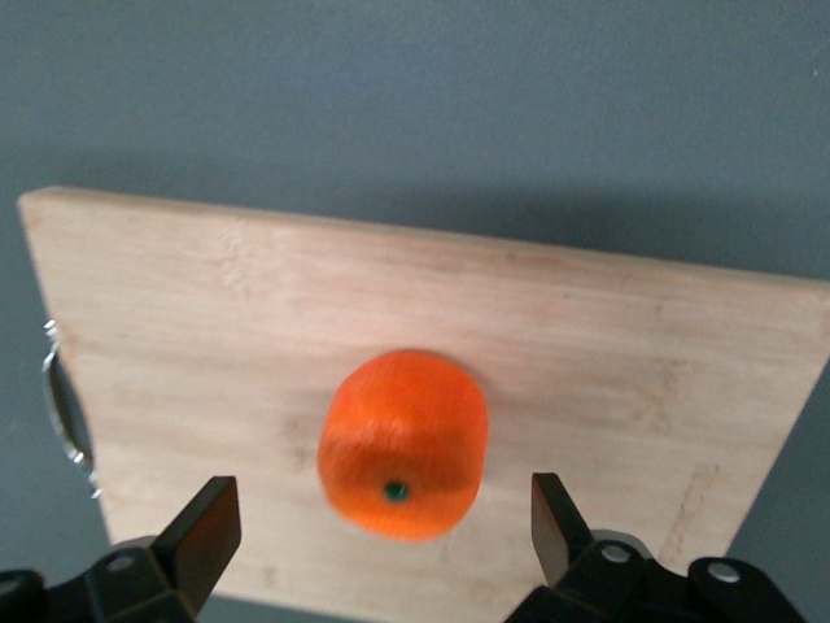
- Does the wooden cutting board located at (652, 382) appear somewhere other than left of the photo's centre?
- Yes
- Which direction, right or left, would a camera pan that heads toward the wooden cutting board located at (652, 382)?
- Right
